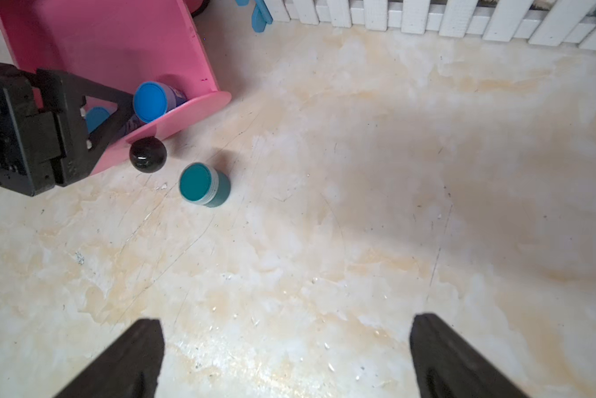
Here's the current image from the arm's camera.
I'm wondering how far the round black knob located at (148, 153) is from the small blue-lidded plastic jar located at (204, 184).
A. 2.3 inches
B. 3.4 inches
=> A. 2.3 inches
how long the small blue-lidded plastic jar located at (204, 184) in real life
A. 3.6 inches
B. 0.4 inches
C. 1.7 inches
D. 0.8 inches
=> C. 1.7 inches
